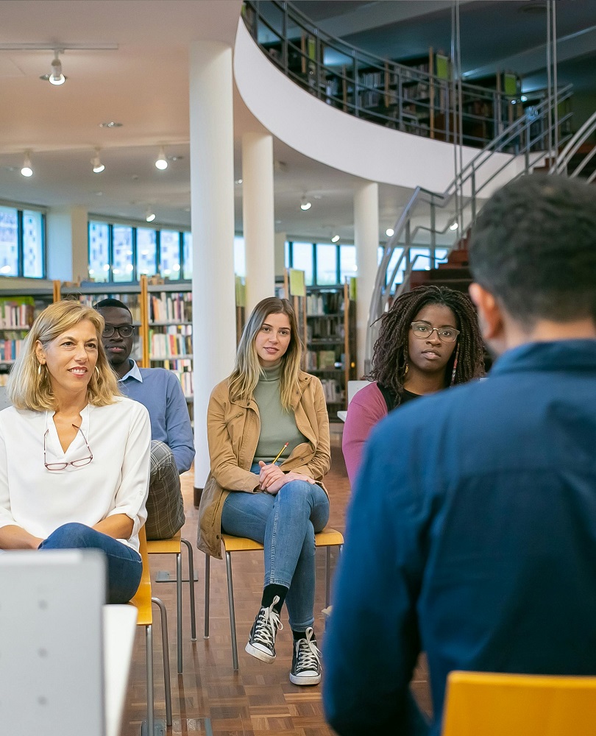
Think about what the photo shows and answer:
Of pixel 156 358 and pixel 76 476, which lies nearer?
pixel 76 476

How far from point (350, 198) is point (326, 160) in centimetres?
314

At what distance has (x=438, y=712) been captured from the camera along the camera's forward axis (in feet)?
3.31

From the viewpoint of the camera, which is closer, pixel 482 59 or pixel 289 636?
pixel 289 636

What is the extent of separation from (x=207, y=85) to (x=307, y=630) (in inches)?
185

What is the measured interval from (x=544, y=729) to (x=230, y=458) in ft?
7.85

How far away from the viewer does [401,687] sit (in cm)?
105

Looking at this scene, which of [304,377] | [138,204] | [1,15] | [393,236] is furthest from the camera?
[138,204]

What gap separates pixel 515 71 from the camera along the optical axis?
1425cm

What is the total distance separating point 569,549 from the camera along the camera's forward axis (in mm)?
930

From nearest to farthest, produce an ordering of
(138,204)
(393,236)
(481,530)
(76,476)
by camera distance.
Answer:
1. (481,530)
2. (76,476)
3. (393,236)
4. (138,204)

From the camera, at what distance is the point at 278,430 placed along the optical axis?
3.35m

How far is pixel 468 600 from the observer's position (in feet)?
3.14

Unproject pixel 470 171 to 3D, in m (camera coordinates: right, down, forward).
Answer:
(2.60, -2.97, 12.57)

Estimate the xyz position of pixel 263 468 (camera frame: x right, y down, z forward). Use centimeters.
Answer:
(-13, 38, 317)

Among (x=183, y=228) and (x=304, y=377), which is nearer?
(x=304, y=377)

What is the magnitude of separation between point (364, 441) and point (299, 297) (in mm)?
8052

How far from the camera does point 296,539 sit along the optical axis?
290 centimetres

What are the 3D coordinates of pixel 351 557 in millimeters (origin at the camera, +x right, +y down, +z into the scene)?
(64, 229, 1007)

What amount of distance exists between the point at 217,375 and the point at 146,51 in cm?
254

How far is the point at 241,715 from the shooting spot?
2688mm

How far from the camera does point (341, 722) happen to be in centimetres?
106

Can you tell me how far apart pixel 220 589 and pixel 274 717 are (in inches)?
60.9
